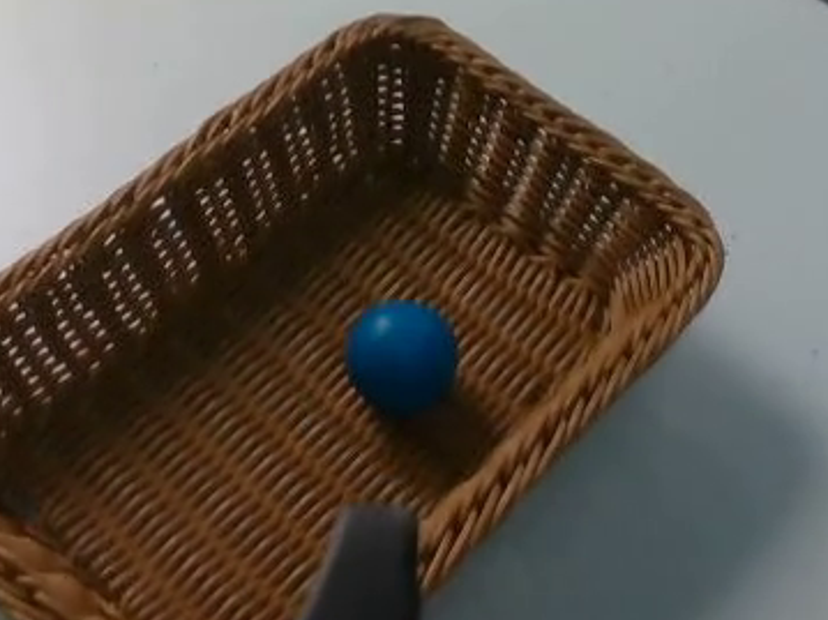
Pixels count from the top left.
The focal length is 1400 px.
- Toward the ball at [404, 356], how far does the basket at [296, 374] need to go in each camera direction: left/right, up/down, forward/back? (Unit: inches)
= right: 1.7, then up: 0.4, then back: 1.5
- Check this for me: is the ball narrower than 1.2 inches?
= no
